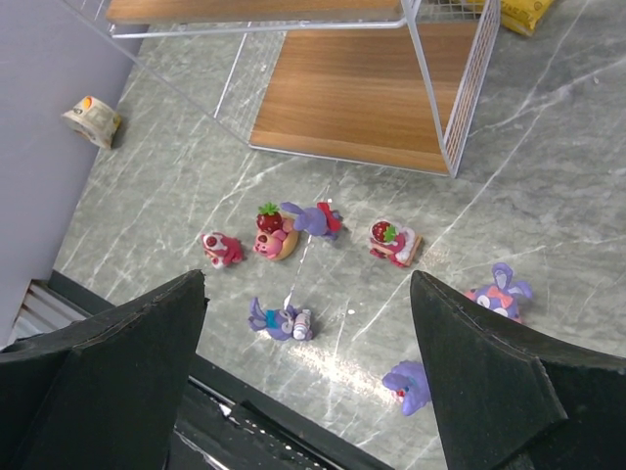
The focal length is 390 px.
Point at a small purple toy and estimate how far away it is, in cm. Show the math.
Pixel: (407, 381)
Endpoints: (397, 365), (423, 405)
Span in the image = √((423 - 397)² + (405 - 365)²) = 48 px
Physical span ≈ 4.2 cm
Distance from the camera = focal length · physical span / span in the image = 390 · 4.2 / 48 = 34.1 cm
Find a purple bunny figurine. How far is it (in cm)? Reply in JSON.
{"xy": [501, 296], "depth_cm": 33.8}
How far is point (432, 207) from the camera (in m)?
0.438
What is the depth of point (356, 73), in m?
0.505
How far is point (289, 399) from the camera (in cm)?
46.1
